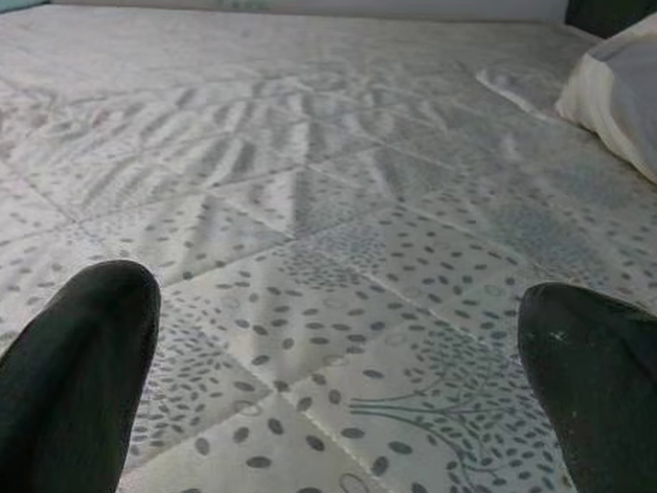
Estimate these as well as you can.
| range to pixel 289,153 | 50.4 cm |
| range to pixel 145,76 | 72.5 cm |
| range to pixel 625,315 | 8.1 cm |
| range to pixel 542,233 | 39.8 cm |
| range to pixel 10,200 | 39.2 cm |
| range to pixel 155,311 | 10.1 cm |
